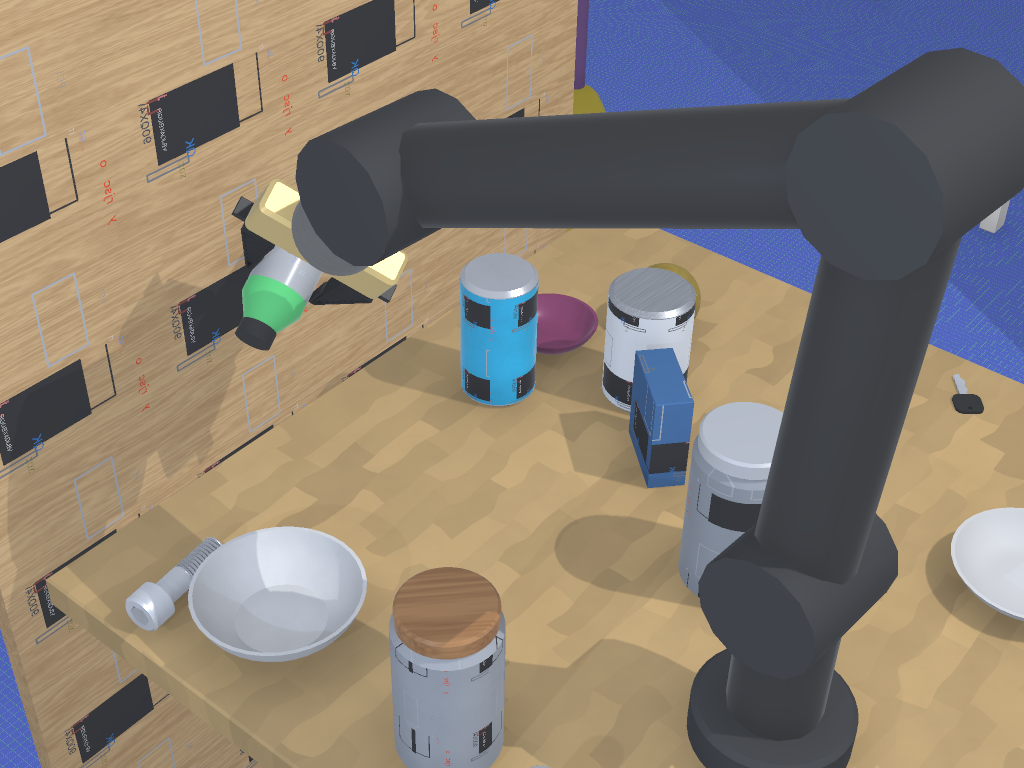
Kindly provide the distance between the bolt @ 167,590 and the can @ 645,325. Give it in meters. 0.437 m
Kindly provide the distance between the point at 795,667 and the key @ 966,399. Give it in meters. 0.501 m
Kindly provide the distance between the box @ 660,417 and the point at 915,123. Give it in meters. 0.516 m
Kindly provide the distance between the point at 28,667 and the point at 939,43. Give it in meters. 2.730 m
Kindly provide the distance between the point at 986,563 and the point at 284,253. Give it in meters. 0.600 m
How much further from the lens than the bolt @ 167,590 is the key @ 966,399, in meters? 0.223 m
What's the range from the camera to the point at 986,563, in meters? 1.134 m
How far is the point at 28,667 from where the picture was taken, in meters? 1.223 m
